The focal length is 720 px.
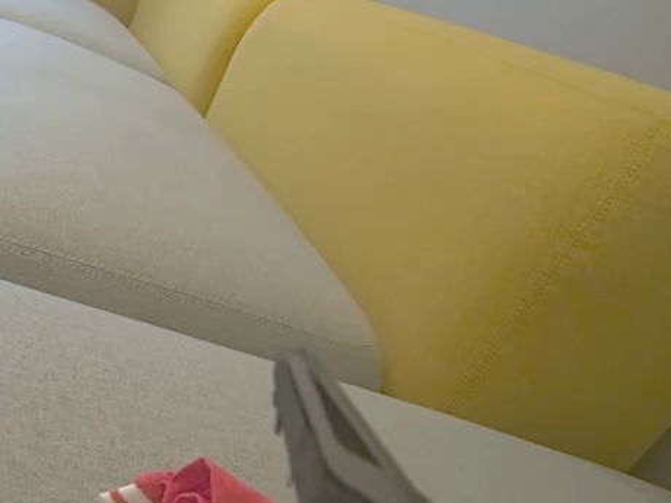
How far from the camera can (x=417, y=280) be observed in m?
0.873

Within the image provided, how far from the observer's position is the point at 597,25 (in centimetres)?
127.5

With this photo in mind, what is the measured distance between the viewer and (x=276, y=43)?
1.489m

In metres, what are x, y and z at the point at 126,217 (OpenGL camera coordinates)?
(-0.201, 0.035, -0.681)

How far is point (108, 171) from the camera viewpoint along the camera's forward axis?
2.499ft

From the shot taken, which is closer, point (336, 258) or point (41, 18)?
point (336, 258)

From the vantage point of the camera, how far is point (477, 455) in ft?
1.797

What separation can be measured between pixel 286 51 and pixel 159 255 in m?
0.850

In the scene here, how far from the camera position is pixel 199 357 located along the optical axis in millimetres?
466

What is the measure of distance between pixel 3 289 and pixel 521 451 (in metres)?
0.421

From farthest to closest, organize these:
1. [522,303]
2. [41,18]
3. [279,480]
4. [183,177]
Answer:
[41,18] > [183,177] > [522,303] > [279,480]

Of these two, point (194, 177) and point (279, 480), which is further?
point (194, 177)

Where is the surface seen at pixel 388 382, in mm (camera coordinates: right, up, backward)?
(58, -151, -855)

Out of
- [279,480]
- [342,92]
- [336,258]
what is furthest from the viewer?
[342,92]

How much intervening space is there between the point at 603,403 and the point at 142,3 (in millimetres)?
2293

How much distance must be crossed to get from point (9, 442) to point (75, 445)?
0.032 meters

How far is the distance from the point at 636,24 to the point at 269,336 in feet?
2.658

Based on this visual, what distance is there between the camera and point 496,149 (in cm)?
85.7

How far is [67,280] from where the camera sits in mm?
595

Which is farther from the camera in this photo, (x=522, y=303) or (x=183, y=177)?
(x=183, y=177)

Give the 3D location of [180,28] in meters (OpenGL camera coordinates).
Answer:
(-0.436, 0.637, -2.043)

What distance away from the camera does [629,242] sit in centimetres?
76.2

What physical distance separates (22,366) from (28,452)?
7.1 cm
